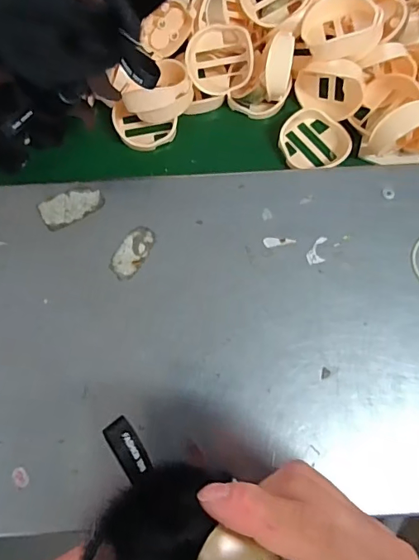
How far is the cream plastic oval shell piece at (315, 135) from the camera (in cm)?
39.2
